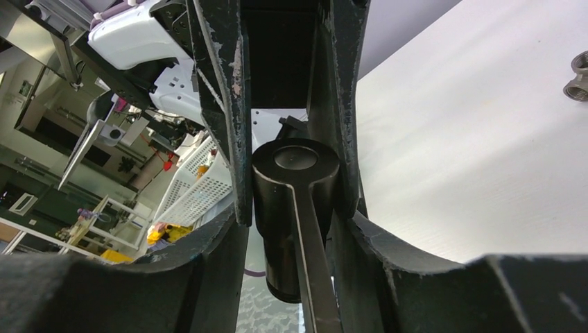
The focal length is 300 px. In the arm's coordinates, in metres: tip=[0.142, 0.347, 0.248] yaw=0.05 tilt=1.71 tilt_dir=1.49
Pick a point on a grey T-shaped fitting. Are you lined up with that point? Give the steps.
Grey T-shaped fitting: pixel (572, 88)
Spot straight below the gripper: (289, 201)
Offset right in the image: about 0.189 m
Offset up in the image: about 0.173 m
Image right, in the arm's axes = (cos(yaw), sin(yaw)) = (cos(0.05), sin(0.05)) = (0.999, 0.050)
Image up, in the arm's axes = (-sin(yaw), cos(yaw)) = (-0.050, 0.999)
Move = offset right * image right + offset up * image up = 0.189 * (0.999, 0.050) + 0.173 * (-0.050, 0.999) = (0.180, 0.182) m
Goal = tip + move = (0.142, 0.347) + (0.180, 0.182) = (0.322, 0.529) m
Length of the move = sqrt(0.180^2 + 0.182^2) = 0.256 m
Lined up (within 0.02 m)? 0.256 >= 0.02, so no
